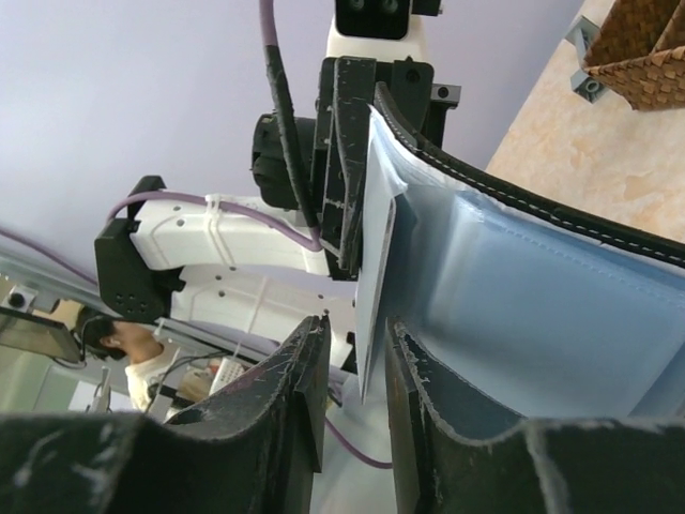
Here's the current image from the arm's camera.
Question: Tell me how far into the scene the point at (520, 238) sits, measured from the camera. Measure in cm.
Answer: 11.7 cm

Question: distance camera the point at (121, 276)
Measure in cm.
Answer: 44.0 cm

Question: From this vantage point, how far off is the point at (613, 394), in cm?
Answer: 12.9 cm

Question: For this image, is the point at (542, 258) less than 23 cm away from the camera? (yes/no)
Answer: Yes

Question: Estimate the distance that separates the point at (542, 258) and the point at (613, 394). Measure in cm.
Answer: 4.9 cm

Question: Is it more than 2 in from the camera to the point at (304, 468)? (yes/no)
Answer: Yes

